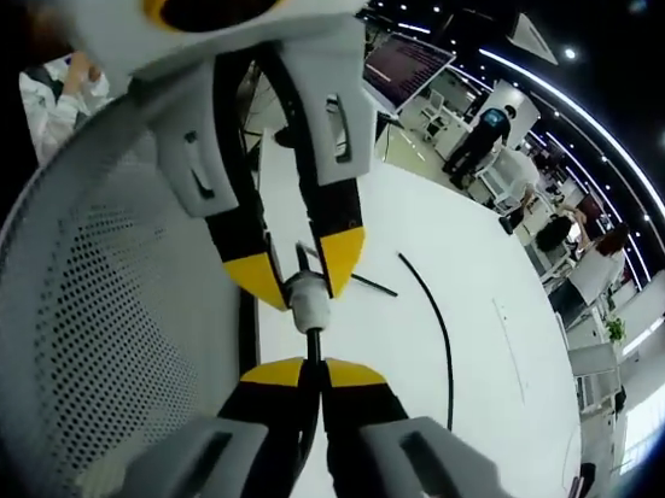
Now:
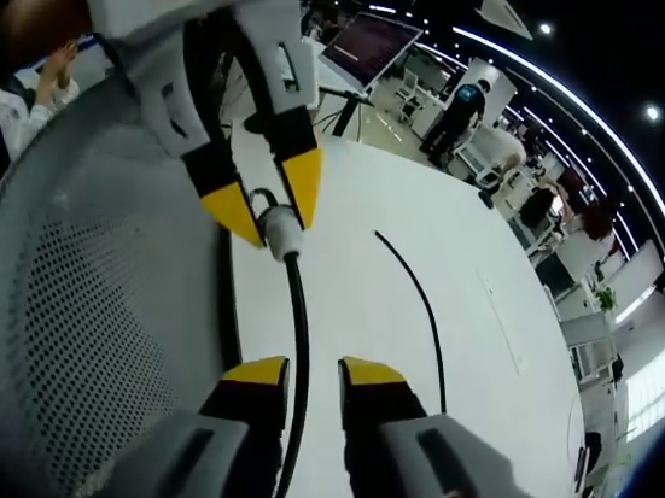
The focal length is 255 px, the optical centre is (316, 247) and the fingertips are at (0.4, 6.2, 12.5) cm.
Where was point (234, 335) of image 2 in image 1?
[254, 337]
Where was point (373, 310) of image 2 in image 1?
[391, 331]
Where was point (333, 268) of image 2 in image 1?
[356, 287]
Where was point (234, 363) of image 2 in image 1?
[253, 363]
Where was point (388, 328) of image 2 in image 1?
[404, 349]
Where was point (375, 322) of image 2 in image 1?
[393, 343]
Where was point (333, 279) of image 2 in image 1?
[355, 298]
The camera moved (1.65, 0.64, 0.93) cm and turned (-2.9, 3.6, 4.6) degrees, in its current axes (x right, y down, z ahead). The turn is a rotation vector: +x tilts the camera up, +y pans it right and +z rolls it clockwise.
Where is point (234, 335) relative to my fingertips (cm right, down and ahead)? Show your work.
Same point in image 1: (254, 337)
Lens distortion: too large to triangulate
Depth by eye ≈ 26.8 cm
Right of the camera ≈ -9.4 cm
Down from the camera ≈ 10.1 cm
From the fingertips = (right, down, depth) − fingertips = (-9.4, 10.1, 26.8) − (0.4, 6.2, 12.5) = (-9.8, 3.9, 14.3) cm
Between the fingers? no
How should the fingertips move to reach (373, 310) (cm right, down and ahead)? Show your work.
Same point in image 1: (391, 331)
Lens distortion: small
Without the rotation = (391, 331) rotated by (2.9, -3.6, -4.6) degrees = (379, 310)
Disparity in x = 379 − 373 = 6 px, too small to triangulate
Depth by eye ≈ 36.2 cm
Right of the camera ≈ 8.4 cm
Down from the camera ≈ 9.4 cm
From the fingertips = (right, down, depth) − fingertips = (8.4, 9.4, 36.2) − (0.4, 6.2, 12.5) = (8.0, 3.2, 23.7) cm
Between the fingers? no
